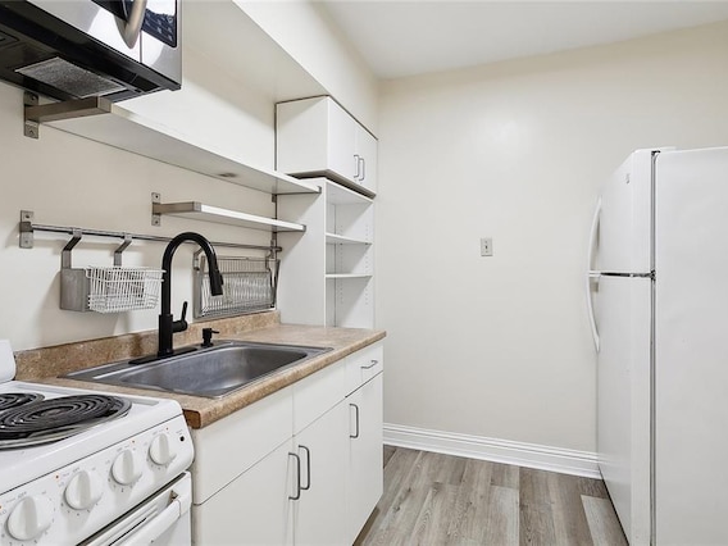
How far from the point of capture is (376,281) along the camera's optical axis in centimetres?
286

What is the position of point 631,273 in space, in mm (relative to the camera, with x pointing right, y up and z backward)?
(1097, -3, -1660)

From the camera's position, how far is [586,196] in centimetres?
237

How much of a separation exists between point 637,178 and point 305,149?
5.03 ft

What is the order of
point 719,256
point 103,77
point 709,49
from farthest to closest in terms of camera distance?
point 709,49
point 719,256
point 103,77

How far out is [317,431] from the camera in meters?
1.36

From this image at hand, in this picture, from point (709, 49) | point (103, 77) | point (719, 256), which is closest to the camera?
point (103, 77)

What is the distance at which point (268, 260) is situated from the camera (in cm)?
218

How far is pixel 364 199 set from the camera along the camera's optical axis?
2657 mm

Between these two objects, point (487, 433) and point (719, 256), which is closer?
point (719, 256)

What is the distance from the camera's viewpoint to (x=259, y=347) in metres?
1.65

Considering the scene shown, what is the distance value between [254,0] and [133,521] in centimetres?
160

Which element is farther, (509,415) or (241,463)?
(509,415)

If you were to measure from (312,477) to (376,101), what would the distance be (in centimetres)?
237

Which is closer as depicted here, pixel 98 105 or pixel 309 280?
pixel 98 105

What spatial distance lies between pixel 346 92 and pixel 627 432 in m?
2.15

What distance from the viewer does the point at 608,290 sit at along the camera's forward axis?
2.00 meters

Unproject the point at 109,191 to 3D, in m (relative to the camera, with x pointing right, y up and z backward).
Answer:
(-0.83, 0.27, -1.36)

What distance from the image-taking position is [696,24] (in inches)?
84.8

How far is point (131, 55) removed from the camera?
922 mm

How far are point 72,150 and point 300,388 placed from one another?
98 cm

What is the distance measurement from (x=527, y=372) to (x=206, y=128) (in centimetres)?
219

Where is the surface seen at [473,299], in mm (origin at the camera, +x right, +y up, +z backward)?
(704, -168, -2619)
